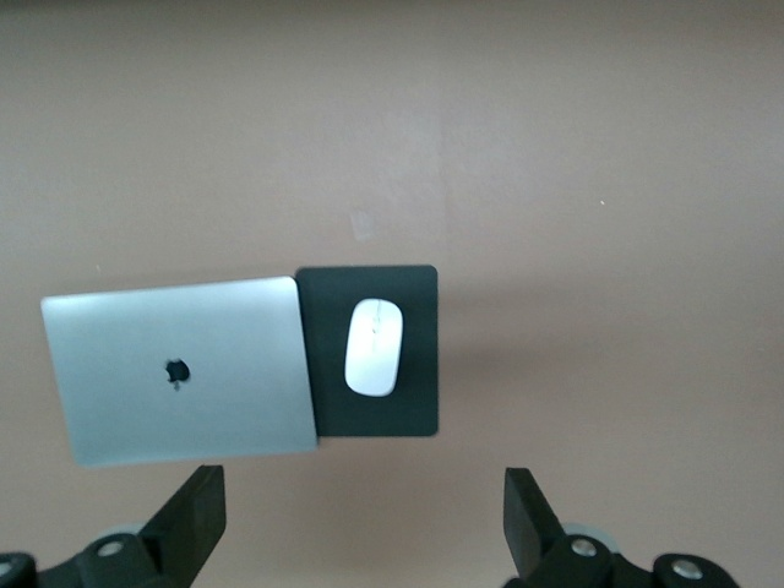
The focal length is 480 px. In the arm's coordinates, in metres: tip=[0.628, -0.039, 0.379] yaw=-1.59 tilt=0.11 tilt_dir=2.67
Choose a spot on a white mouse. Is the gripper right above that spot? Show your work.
White mouse: at (376, 319)
Going straight down, the gripper lands at: (402, 291)
Offset right in the image ~ -0.030 m
Offset up in the image ~ -0.030 m
Image right, in the arm's axes = (cos(yaw), sin(yaw)) = (cos(-1.59), sin(-1.59)) = (-0.019, -1.000)
Image up, in the arm's axes = (-sin(yaw), cos(yaw)) = (1.000, -0.019)
Move = offset right * image right + offset up * image up = -0.030 * (-0.019, -1.000) + (-0.030) * (1.000, -0.019) = (-0.029, 0.031) m
Target = tip + move = (0.628, -0.039) + (-0.029, 0.031) = (0.599, -0.008) m
Length of the move = sqrt((-0.029)**2 + 0.031**2) = 0.042 m
Lined up (within 0.02 m)? 0.042 >= 0.02, so no
